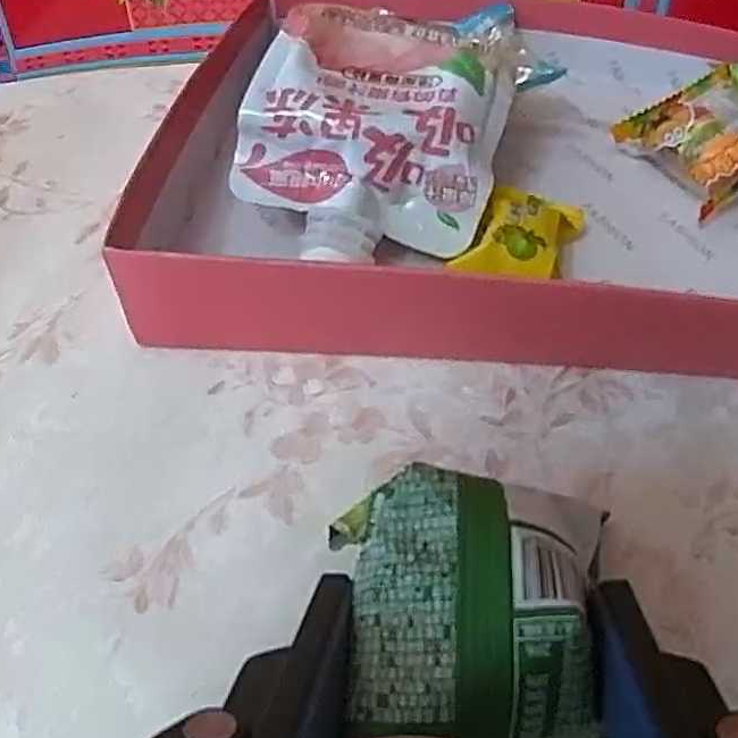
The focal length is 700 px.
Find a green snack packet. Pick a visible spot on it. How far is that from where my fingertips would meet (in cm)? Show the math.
Where the fingertips would meet: at (468, 597), depth ≈ 13.1 cm
Green snack packet: at (475, 680), depth ≈ 9.4 cm
Ahead = object depth - fingertip depth = 9.4 - 13.1 = -3.7 cm
Right of the fingertips ≈ 0.1 cm
Down from the fingertips ≈ 0.3 cm
Distance = sqrt(ahead^2 + right^2 + down^2) = sqrt((-3.7)^2 + 0.1^2 + 0.3^2) = 3.7 cm
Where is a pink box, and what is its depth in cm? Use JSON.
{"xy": [185, 301], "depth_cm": 15.0}
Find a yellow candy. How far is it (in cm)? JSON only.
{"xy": [519, 244], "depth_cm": 16.8}
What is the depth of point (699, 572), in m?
0.14
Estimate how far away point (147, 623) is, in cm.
12.4
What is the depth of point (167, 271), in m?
0.14
